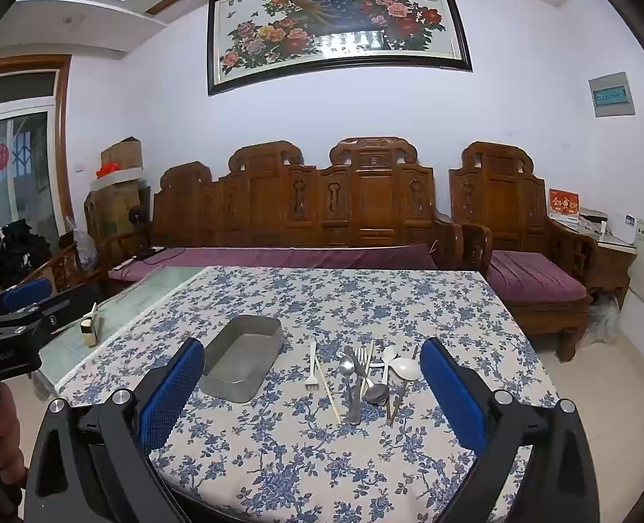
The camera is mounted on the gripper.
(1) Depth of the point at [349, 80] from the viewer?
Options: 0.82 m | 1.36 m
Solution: 1.36 m
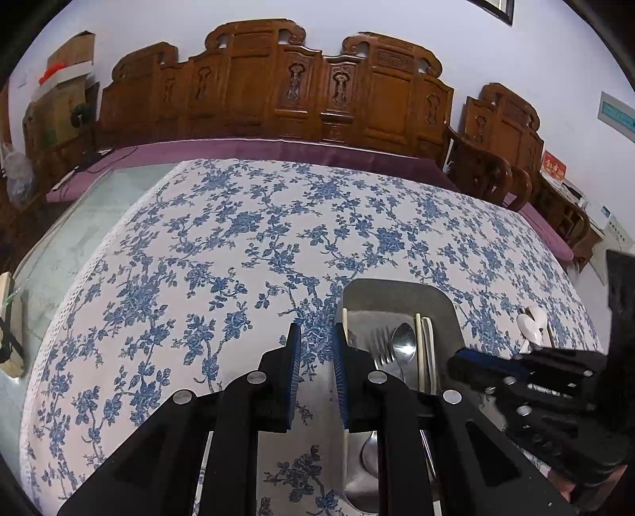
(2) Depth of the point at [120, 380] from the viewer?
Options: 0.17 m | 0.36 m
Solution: 0.17 m
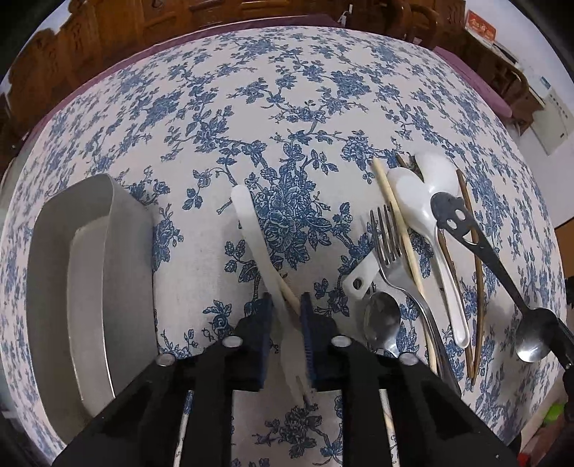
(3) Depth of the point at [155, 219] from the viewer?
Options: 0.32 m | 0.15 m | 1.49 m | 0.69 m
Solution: 0.15 m
